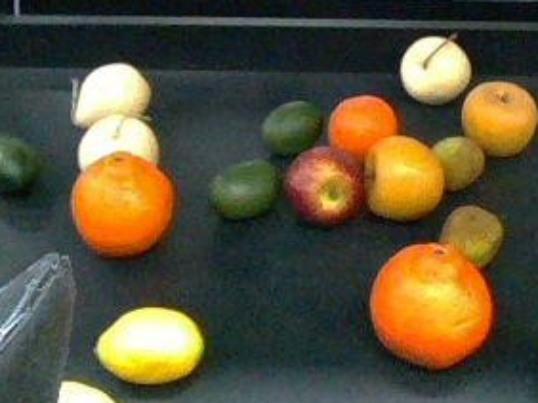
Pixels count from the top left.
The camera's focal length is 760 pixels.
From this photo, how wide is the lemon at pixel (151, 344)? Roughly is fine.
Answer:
Around 6 centimetres across.
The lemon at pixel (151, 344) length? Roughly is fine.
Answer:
8 centimetres end to end.
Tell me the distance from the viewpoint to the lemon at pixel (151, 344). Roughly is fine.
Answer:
It's 58 centimetres away.
